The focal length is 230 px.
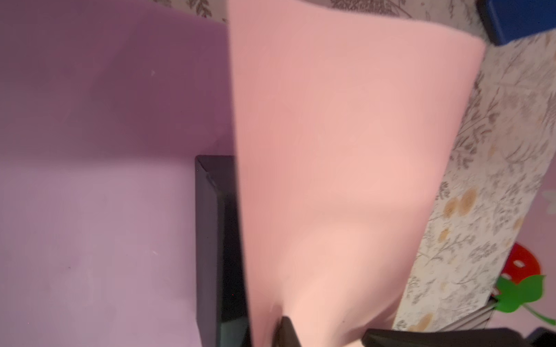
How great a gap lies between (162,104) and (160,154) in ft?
0.087

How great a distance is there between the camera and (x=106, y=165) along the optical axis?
0.126 m

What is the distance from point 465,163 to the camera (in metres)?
0.299

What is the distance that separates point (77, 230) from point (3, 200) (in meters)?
0.032

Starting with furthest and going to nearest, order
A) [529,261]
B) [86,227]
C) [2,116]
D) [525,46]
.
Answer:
[529,261] > [525,46] > [86,227] > [2,116]

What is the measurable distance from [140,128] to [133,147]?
0.44 inches

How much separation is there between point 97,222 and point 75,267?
0.096 feet

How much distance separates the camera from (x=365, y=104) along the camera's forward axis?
0.082 meters

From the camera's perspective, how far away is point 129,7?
4.64 inches

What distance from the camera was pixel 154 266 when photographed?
5.90 inches

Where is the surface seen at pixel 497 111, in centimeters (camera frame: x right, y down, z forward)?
(26.8, -6.9, 30.1)

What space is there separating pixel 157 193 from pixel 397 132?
13.3 centimetres

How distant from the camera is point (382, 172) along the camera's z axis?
97 mm

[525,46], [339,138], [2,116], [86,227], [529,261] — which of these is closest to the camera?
[339,138]

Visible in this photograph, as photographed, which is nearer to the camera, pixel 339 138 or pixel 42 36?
pixel 339 138

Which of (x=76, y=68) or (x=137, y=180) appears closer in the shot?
(x=76, y=68)

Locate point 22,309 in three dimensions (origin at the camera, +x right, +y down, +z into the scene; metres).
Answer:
(-0.146, 0.073, 0.121)

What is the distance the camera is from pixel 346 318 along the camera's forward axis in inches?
5.12

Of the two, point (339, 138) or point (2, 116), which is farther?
point (2, 116)

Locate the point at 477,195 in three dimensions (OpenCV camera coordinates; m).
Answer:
(0.287, 0.032, 0.341)

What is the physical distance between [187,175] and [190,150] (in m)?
0.015

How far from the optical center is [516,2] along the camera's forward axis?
0.711 ft

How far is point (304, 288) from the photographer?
9.9 centimetres
